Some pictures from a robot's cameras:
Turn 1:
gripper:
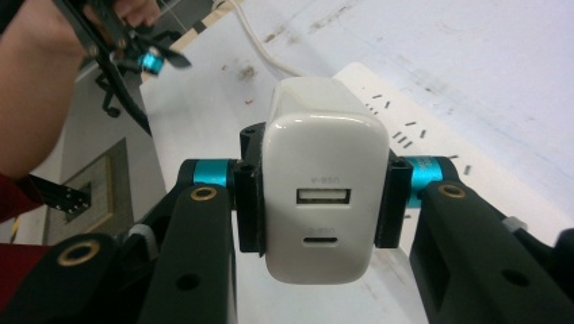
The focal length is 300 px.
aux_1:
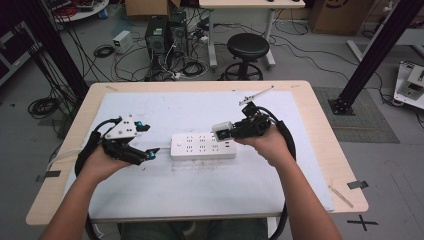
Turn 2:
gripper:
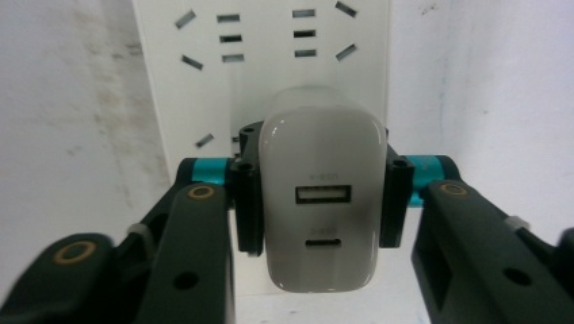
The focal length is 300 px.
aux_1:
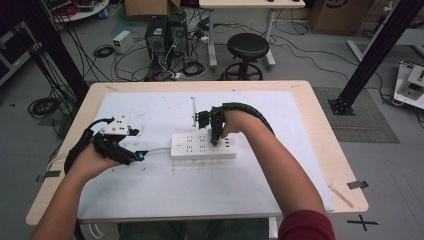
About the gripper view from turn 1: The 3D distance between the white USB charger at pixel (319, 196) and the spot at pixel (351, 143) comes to 18 millimetres.
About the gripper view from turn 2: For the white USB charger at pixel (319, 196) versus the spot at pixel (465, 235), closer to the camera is the spot at pixel (465, 235).
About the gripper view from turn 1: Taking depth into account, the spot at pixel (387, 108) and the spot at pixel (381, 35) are 131 millimetres apart.
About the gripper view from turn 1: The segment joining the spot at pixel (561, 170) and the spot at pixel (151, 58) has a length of 311 millimetres.
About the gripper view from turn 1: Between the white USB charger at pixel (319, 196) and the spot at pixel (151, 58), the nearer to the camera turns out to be the white USB charger at pixel (319, 196).
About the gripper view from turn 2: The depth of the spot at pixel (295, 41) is 100 millimetres.
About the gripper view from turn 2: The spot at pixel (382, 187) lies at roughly 82 millimetres from the camera.
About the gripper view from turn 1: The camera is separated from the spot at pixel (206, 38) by 497 millimetres.
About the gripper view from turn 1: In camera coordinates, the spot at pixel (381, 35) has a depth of 333 millimetres.
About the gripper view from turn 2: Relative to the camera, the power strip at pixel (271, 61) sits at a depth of 102 millimetres.
